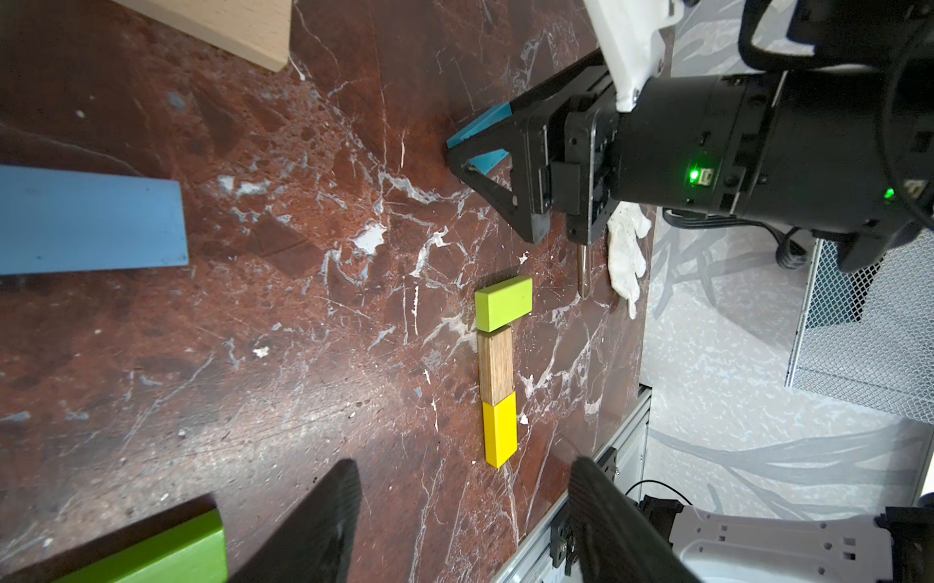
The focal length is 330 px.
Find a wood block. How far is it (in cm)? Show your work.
Pixel: (494, 343)
Endpoints: (494, 332), (497, 403)
Apparent size = √((497 − 494)² + (403 − 332)²) = 71 px
Actual size ≈ 6.0 cm
Distance from the camera = focal length × actual size ÷ apparent size = 330 × 6.0 ÷ 71 = 27.9 cm
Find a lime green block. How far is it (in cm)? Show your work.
Pixel: (504, 300)
Endpoints: (497, 284), (511, 321)
Apparent size = √((511 − 497)² + (321 − 284)²) = 40 px
Actual size ≈ 3.4 cm
Distance from the camera = focal length × actual size ÷ apparent size = 330 × 3.4 ÷ 40 = 28.1 cm
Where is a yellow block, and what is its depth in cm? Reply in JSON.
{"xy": [501, 436], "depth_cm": 29.0}
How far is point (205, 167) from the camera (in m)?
0.13
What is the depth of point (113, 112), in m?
0.11
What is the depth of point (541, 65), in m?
0.29
